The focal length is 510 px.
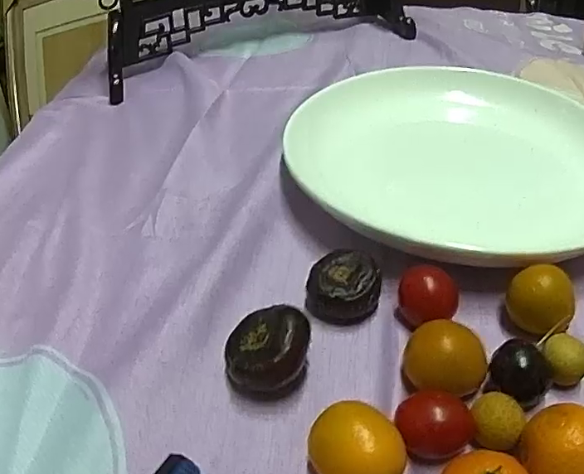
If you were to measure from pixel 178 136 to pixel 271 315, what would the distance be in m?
0.262

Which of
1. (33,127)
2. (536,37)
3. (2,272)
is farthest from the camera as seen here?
(536,37)

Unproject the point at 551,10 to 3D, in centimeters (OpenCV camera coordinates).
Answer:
(61.8, -61.0, 109.5)

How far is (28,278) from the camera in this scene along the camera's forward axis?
313 mm

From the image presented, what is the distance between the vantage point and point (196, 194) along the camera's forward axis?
0.360 meters

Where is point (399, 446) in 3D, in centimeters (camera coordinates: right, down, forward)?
(3.9, 7.8, 17.7)

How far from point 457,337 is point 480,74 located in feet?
0.991

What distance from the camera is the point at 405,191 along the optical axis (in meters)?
0.333

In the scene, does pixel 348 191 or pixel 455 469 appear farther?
pixel 348 191

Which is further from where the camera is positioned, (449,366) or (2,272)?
(2,272)

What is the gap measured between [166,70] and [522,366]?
0.540 meters

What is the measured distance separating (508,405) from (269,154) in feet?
0.861

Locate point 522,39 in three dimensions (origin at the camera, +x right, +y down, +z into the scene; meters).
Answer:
(0.300, -0.286, 0.620)

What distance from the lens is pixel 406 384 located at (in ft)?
0.731

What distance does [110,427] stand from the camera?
21.5 centimetres

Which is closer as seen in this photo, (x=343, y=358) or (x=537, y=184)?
(x=343, y=358)

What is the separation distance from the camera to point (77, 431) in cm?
21.6

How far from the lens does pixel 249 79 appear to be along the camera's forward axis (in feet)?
1.759

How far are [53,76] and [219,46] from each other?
948mm

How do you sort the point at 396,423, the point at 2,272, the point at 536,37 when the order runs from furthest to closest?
the point at 536,37 → the point at 2,272 → the point at 396,423

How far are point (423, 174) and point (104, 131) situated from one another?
1.035 ft

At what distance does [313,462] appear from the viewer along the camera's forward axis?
0.594ft

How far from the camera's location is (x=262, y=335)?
0.225 m
